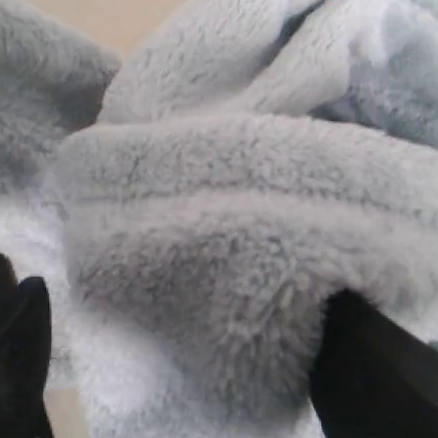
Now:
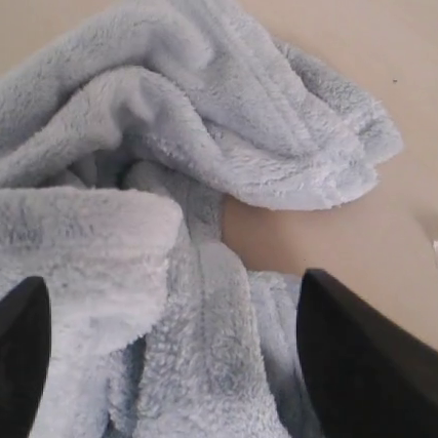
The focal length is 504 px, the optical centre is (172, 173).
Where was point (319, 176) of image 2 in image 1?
out of view
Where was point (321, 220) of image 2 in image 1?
out of view
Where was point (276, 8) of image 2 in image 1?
out of view
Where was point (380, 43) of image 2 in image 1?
out of view
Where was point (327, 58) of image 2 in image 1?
out of view
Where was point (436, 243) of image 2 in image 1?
out of view
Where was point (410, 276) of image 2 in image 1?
out of view
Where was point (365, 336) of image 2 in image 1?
on the gripper
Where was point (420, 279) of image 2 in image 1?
out of view
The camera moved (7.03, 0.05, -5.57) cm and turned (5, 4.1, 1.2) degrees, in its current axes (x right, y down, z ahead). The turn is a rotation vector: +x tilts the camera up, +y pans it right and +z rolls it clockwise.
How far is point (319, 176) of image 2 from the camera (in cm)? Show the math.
Match in image 1: out of view, so can't triangulate
Estimated depth ≈ 22.5 cm
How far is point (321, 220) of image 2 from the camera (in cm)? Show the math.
Match in image 1: out of view, so can't triangulate
Estimated depth ≈ 22.2 cm
